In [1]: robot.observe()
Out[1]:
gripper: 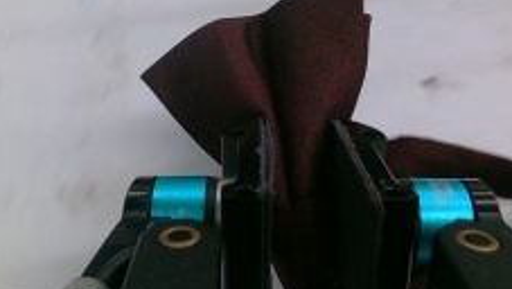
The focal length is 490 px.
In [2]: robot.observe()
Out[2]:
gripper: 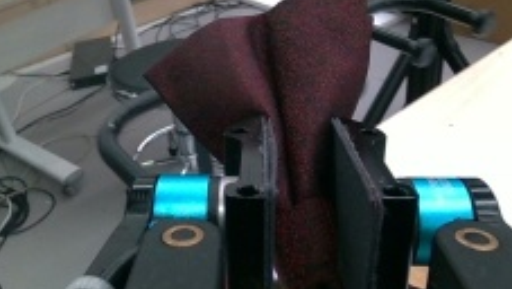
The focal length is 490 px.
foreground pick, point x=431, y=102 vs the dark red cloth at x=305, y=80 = the dark red cloth at x=305, y=80
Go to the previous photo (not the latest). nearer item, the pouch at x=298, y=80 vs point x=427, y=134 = the pouch at x=298, y=80
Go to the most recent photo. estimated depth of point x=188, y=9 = 274 cm
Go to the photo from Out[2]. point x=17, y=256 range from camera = 132 cm
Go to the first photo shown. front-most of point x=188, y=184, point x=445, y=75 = point x=188, y=184
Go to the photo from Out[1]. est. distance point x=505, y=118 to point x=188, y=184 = 14 cm
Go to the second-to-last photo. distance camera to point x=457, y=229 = 7 cm
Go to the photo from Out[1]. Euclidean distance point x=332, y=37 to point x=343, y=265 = 5 cm
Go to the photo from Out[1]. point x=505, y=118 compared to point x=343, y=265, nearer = point x=343, y=265
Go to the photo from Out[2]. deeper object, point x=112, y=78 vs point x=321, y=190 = point x=112, y=78
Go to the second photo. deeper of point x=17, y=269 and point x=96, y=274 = point x=17, y=269
